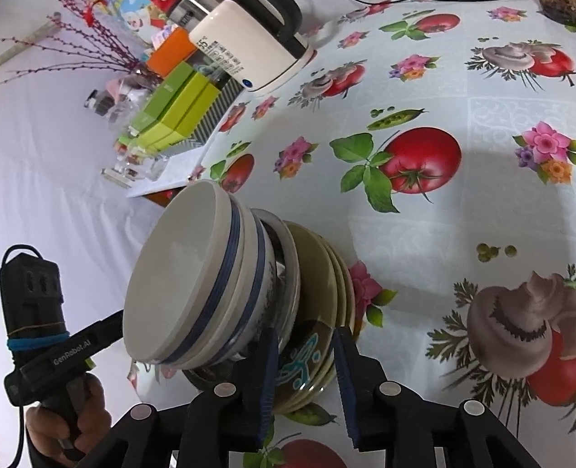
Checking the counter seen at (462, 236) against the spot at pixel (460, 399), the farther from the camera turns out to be the counter seen at (462, 236).
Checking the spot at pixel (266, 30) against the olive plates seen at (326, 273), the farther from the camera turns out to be the spot at pixel (266, 30).
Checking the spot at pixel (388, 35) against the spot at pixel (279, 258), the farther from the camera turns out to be the spot at pixel (388, 35).
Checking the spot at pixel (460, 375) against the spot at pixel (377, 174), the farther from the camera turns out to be the spot at pixel (377, 174).
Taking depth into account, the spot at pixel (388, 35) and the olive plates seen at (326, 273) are 35.2cm apart.
